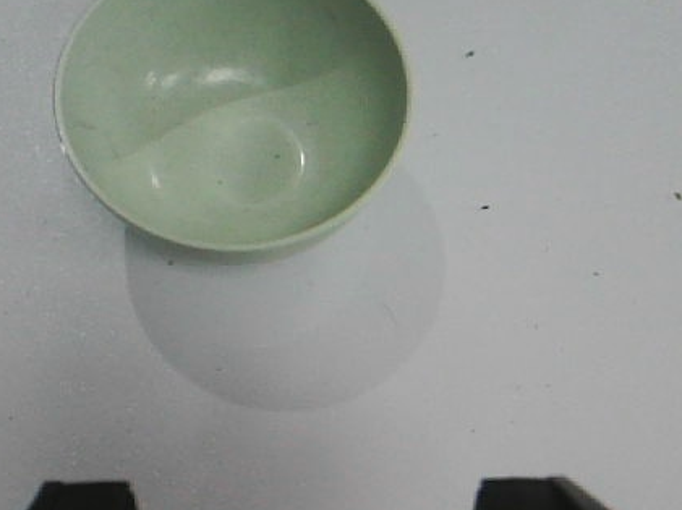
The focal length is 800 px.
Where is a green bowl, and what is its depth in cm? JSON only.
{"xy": [234, 85], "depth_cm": 37.4}
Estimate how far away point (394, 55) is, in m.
0.315
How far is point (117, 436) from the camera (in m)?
0.317
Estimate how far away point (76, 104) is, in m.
0.314
